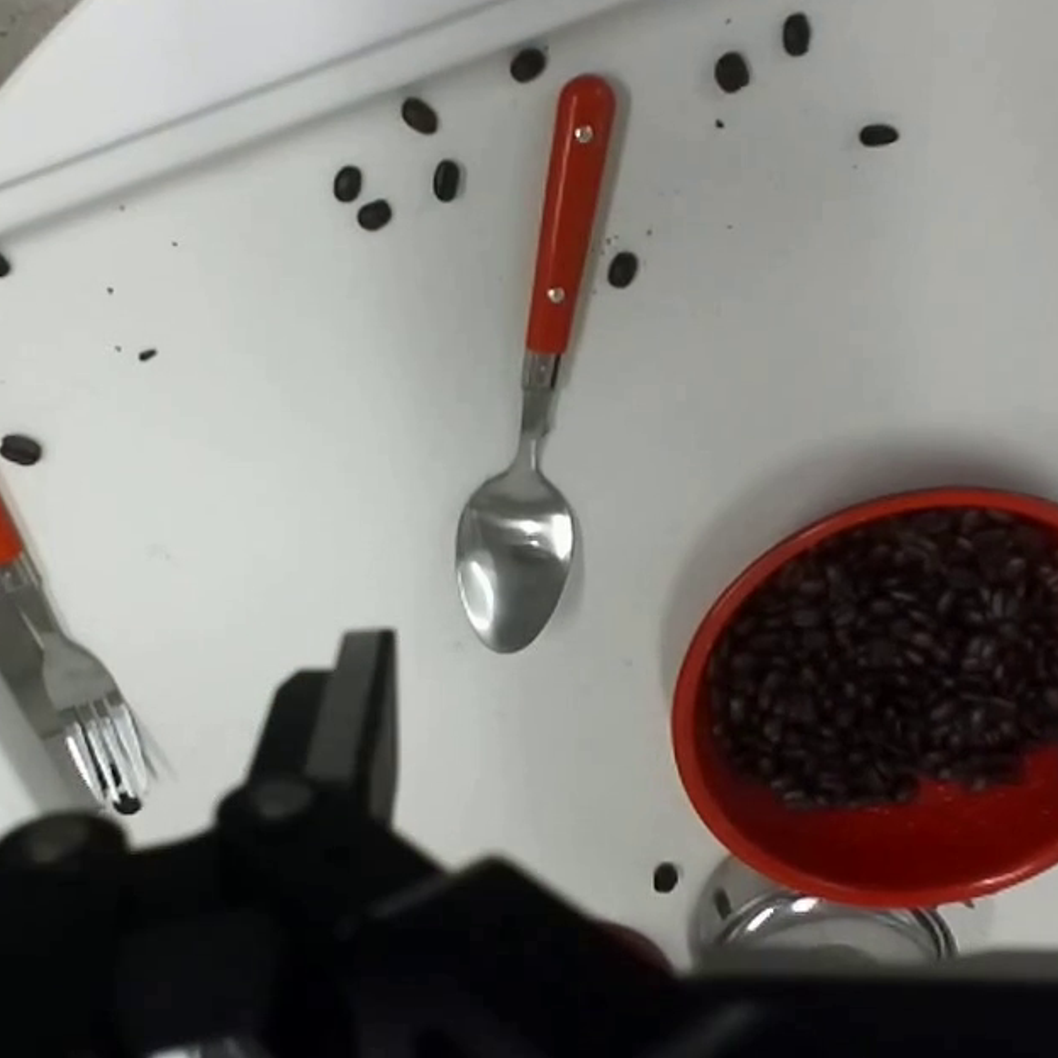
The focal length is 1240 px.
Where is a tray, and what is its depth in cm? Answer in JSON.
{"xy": [1035, 302], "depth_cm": 40.7}
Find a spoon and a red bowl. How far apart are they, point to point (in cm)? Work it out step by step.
Spoon: pixel (516, 545), depth: about 44.6 cm
Red bowl: pixel (923, 853), depth: about 44.8 cm
Gap across the image: about 18.4 cm
Depth gap = 44.8 - 44.6 = 0.2 cm
Total distance = sqrt(gap across the image^2 + depth gap^2) = sqrt(18.4^2 + 0.2^2) = 18.4 cm
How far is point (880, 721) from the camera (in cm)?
45.1
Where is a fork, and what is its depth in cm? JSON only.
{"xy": [109, 743], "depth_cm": 49.0}
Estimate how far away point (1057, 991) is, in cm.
9.6
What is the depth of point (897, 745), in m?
0.454
